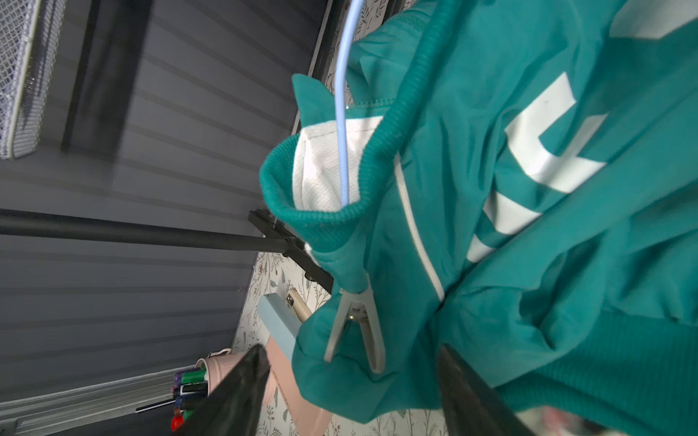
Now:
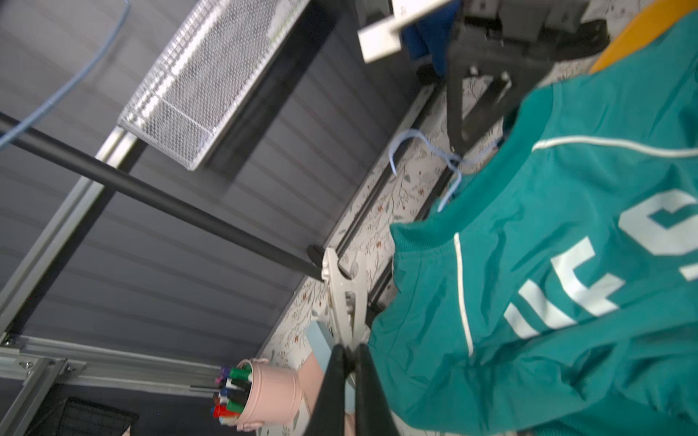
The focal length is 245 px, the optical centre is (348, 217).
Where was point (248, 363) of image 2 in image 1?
[203, 361]
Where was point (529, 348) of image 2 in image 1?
[470, 276]
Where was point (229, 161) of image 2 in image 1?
[99, 136]
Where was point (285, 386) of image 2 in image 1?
hidden
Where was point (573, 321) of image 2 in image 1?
[535, 213]
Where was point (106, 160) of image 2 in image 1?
out of view
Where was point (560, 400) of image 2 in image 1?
[521, 353]
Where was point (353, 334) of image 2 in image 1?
moved
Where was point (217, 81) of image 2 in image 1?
out of view
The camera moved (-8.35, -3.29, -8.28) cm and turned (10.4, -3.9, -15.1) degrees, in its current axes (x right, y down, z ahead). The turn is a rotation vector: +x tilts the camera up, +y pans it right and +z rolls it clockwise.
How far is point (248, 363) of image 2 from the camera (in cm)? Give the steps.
Same point in image 1: (203, 361)
Lens distortion: small, but non-square pixels can throw off triangulation
Depth ≈ 46.6 cm
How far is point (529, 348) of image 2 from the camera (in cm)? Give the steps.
Same point in image 1: (470, 276)
Lens distortion: small, but non-square pixels can throw off triangulation
Depth ≈ 17.9 cm
